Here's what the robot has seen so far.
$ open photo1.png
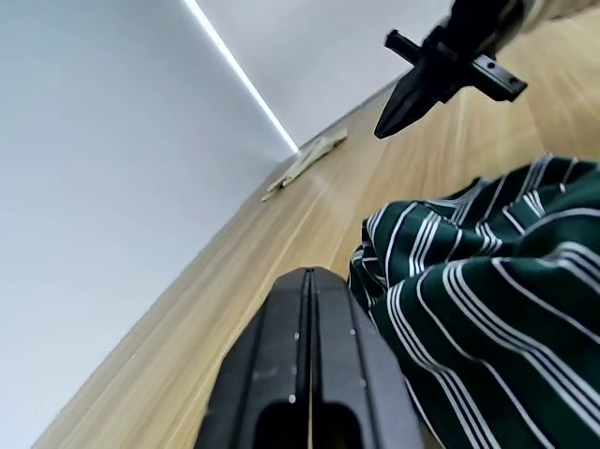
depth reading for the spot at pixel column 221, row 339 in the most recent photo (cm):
35.6
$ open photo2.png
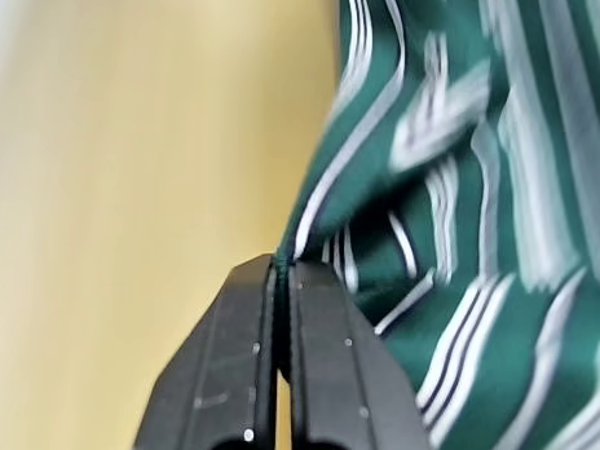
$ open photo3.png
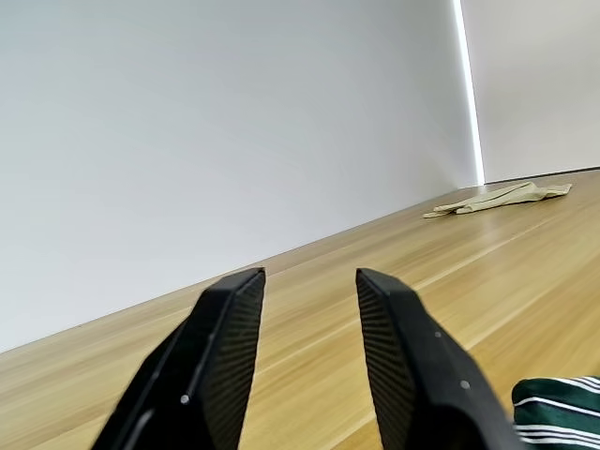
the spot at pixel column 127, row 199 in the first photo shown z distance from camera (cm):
69.6
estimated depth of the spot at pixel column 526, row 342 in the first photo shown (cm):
12.8
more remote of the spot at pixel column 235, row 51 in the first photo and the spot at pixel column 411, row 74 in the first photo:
spot at pixel column 235, row 51 in the first photo
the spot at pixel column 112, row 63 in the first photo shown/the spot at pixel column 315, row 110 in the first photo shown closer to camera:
spot at pixel column 112, row 63 in the first photo shown
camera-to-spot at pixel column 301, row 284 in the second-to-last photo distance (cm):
7.7
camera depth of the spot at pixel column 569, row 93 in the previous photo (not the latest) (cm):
16.8
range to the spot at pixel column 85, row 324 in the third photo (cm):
56.7
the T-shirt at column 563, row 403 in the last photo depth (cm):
15.1
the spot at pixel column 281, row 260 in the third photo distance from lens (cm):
67.6
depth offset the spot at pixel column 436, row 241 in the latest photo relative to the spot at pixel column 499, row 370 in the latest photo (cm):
32.5
